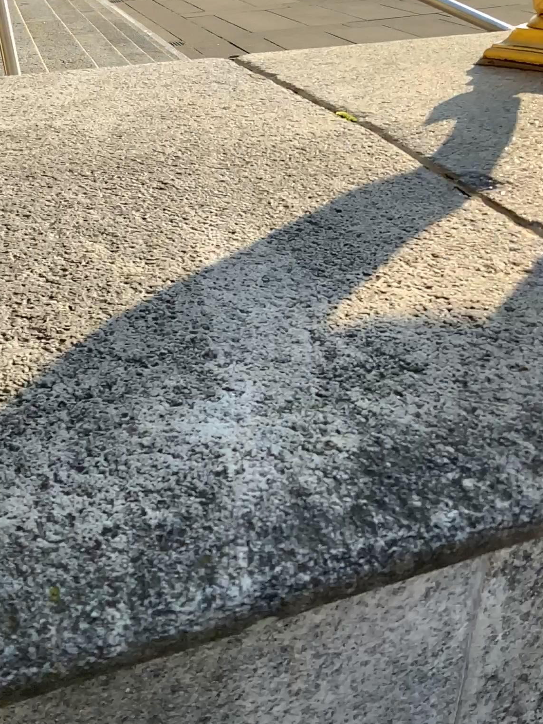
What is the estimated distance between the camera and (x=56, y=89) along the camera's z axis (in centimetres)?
136

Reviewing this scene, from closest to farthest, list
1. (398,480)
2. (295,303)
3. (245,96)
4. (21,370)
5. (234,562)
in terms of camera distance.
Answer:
(234,562)
(398,480)
(21,370)
(295,303)
(245,96)

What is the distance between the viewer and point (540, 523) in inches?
18.5

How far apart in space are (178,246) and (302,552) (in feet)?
1.30

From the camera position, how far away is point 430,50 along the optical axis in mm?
1622

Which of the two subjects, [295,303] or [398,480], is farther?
[295,303]

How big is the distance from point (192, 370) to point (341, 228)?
28 cm

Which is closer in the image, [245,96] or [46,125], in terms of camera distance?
[46,125]

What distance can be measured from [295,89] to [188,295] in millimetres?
790

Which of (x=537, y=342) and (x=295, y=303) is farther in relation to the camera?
(x=295, y=303)

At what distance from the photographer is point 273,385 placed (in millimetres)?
561

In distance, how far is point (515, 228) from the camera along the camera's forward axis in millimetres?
778

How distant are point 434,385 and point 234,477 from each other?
0.56 ft

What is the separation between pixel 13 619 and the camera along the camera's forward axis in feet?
1.32

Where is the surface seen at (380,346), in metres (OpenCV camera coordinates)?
(0.09, -0.01, 0.60)

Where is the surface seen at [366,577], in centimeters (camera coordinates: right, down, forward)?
(5, 12, 44)

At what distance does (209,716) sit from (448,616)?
0.23m

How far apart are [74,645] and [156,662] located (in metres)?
0.22

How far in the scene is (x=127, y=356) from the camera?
59 cm

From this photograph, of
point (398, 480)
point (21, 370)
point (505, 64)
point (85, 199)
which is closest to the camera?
point (398, 480)

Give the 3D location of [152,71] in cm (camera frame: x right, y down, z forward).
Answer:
(-24, -58, 149)

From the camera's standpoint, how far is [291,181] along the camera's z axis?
0.89 metres

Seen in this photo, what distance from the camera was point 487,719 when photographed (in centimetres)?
83
